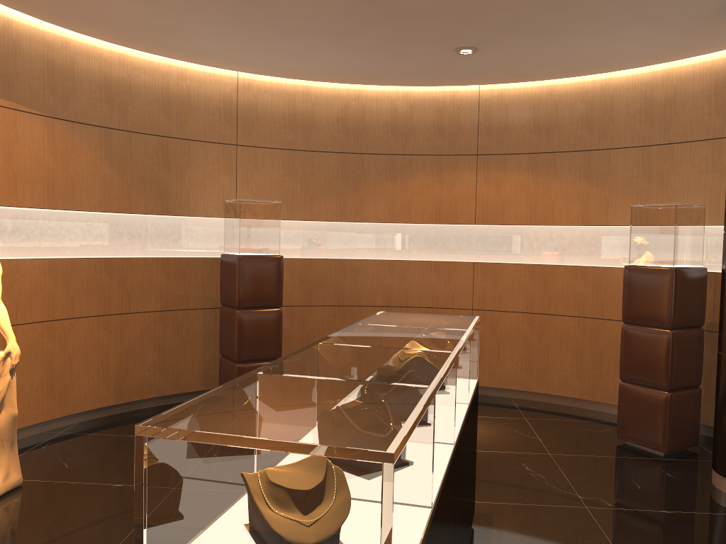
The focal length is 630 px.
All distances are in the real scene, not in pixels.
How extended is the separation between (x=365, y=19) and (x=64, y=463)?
393 cm

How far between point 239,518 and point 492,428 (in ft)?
15.0

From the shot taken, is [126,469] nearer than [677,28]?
Yes

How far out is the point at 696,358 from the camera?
5042 millimetres

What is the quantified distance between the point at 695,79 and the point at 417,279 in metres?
3.23

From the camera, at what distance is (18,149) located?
486 cm

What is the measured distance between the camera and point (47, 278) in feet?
16.9

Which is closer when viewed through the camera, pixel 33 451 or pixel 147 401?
pixel 33 451

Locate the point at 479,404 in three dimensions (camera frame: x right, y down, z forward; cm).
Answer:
(119, 136, 644)

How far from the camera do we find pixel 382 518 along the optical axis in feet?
4.22

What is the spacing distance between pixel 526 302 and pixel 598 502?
2.81 meters

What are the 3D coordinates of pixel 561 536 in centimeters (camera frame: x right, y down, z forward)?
(112, 150, 357)

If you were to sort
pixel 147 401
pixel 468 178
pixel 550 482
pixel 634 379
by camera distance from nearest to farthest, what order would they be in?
pixel 550 482
pixel 634 379
pixel 147 401
pixel 468 178

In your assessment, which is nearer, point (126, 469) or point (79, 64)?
point (126, 469)

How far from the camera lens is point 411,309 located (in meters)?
6.92

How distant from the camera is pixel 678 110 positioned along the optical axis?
18.6 ft

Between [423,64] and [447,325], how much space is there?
11.2 feet

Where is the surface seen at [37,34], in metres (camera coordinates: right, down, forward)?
(-2.58, -1.88, 4.97)

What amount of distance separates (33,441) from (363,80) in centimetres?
450

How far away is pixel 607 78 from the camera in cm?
611

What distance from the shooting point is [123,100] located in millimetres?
5659

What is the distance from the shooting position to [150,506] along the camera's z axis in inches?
56.0

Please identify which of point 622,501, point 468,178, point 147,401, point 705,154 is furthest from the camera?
point 468,178
